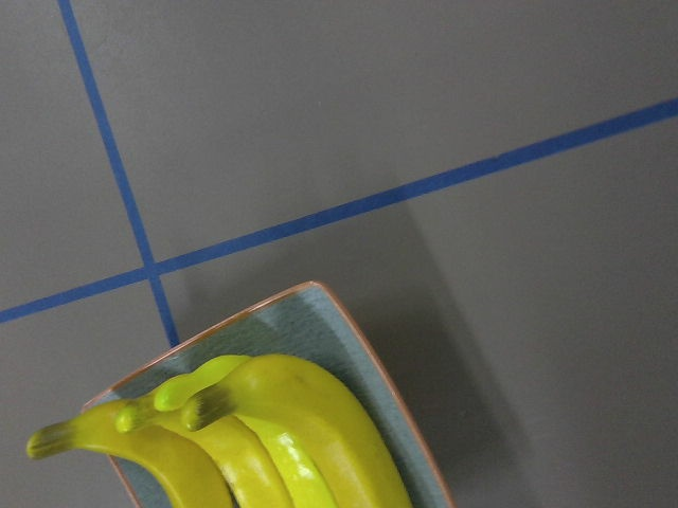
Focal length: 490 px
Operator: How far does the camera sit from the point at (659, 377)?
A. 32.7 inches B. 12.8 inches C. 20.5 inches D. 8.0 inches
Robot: B
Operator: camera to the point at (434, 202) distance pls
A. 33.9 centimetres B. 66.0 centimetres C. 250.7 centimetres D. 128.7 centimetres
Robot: A
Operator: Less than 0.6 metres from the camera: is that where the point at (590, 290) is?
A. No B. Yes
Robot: B
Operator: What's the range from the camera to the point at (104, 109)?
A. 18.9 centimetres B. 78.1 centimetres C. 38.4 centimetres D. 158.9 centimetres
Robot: C
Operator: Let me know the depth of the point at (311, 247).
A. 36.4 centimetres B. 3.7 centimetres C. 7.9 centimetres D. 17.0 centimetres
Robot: A
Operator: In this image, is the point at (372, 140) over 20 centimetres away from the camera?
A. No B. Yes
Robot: B
